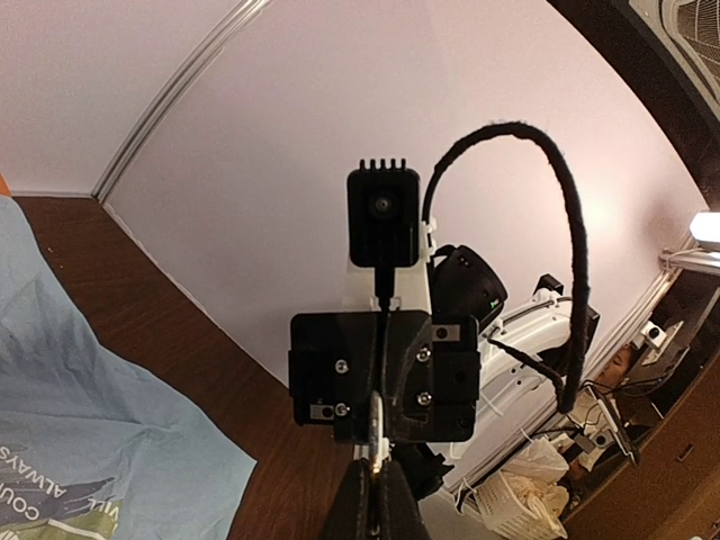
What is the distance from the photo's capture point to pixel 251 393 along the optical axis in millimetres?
559

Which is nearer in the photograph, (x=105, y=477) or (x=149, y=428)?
(x=105, y=477)

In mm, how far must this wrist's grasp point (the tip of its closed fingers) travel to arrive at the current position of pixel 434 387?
103

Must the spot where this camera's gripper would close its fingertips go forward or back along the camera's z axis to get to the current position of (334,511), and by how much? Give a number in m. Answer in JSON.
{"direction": "back", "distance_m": 0.026}

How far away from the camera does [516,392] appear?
0.46 m

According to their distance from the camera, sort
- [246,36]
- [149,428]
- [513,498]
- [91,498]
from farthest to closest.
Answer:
1. [513,498]
2. [246,36]
3. [149,428]
4. [91,498]

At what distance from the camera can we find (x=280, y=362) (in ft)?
2.30

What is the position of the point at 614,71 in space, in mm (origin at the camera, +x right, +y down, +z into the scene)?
(531, -455, 615)

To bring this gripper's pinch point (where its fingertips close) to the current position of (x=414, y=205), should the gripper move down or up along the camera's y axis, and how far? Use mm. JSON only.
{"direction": "up", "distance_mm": 90}

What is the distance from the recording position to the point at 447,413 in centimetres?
18.3

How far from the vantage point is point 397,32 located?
2.036 feet

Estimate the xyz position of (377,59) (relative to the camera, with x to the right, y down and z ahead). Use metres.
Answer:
(0.015, -0.419, 0.629)

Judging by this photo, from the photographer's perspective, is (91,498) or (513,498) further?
(513,498)

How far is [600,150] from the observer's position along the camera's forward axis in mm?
644

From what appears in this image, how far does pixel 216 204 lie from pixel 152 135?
21.7 cm

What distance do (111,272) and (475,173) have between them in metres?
0.65

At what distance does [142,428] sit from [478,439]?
64.7 centimetres

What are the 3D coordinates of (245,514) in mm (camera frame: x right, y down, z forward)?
(-137, 257, 350)

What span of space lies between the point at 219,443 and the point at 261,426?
4.36 inches

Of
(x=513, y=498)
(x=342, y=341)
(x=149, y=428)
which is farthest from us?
(x=513, y=498)

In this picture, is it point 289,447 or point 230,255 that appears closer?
point 289,447

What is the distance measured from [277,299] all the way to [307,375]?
20.16 inches

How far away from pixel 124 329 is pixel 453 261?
43.0 cm

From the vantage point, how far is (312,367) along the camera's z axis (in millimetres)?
199

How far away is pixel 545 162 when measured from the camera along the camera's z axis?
0.66 metres

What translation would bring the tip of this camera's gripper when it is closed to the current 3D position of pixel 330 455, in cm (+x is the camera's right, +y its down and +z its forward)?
(-6.6, 23.1, 48.1)

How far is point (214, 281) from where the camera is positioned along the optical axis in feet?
2.26
